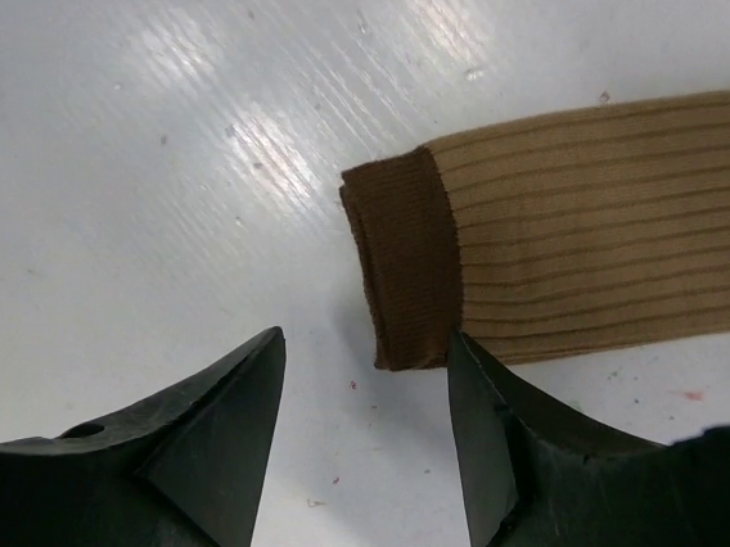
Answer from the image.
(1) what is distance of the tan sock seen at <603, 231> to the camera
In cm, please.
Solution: 15.1
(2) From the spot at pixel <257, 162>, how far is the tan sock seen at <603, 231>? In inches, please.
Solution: 4.4
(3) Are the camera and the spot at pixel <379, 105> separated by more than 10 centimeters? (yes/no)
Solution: yes
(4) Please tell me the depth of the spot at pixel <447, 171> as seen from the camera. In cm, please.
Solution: 15.4
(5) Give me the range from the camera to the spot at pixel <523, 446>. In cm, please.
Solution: 7.0
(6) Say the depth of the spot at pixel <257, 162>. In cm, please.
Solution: 16.7
